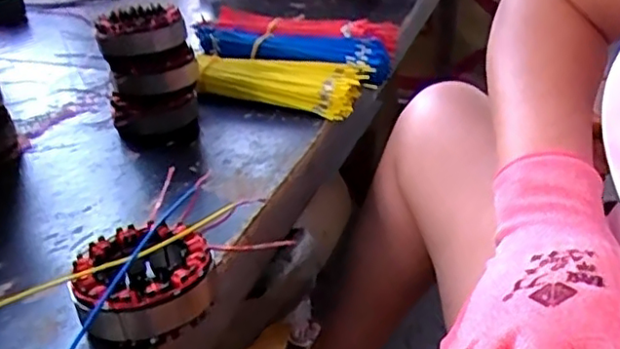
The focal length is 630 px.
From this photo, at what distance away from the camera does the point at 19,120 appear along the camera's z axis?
62.9 cm

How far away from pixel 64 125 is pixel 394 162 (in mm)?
346

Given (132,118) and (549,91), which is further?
(132,118)

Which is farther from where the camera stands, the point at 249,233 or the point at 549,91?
the point at 249,233

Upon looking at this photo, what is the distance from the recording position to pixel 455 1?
154.9cm

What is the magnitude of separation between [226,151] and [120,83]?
11.6 centimetres

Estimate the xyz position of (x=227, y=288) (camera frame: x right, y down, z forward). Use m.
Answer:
(-0.063, 0.086, 0.481)

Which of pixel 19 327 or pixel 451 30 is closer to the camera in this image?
pixel 19 327

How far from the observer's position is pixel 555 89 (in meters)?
0.369

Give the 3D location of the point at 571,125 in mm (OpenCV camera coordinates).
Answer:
(150, -28, 364)

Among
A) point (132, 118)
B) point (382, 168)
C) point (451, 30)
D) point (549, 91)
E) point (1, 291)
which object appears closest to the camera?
point (549, 91)

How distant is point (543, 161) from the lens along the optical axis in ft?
1.066

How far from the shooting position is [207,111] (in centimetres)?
65.6

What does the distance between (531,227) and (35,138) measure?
51.7cm

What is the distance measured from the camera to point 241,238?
48.0cm

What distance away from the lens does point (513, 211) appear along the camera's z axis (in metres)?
0.325

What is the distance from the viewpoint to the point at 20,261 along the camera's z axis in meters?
0.471

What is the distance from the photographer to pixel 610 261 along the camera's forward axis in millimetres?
271

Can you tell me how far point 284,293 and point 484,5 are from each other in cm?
120.0

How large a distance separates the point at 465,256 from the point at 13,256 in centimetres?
37.9

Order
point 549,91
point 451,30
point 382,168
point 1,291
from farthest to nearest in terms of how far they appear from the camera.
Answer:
1. point 451,30
2. point 382,168
3. point 1,291
4. point 549,91

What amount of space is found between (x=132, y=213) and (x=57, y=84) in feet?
1.137

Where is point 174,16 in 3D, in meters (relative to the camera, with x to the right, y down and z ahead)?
(-0.130, -0.153, 0.612)
